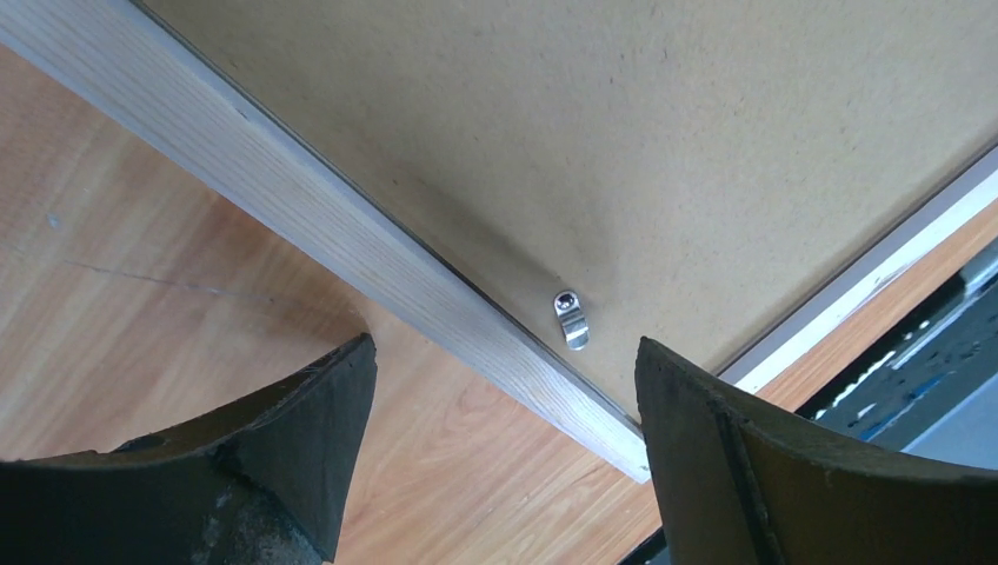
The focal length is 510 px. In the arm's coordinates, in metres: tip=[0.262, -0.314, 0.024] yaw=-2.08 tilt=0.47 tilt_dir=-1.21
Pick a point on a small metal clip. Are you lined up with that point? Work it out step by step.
Small metal clip: pixel (566, 300)
Spot straight below the gripper: (503, 346)
Gap right in the image: about 0.023 m
Gap up in the image: about 0.005 m
Image right, in the arm's axes = (cos(yaw), sin(yaw)) = (cos(-2.08), sin(-2.08)) = (-0.487, -0.873)
Image up, in the arm's axes = (-sin(yaw), cos(yaw)) = (0.873, -0.487)
Move = gap right * image right + gap up * image up = 0.023 * (-0.487, -0.873) + 0.005 * (0.873, -0.487) = (-0.007, -0.023) m
New position = tip + move = (0.262, -0.314) + (-0.007, -0.023) = (0.255, -0.337) m
Distance to move = sqrt((-0.007)^2 + (-0.023)^2) = 0.024 m
Lined up (within 0.02 m)? 0.024 >= 0.02, so no
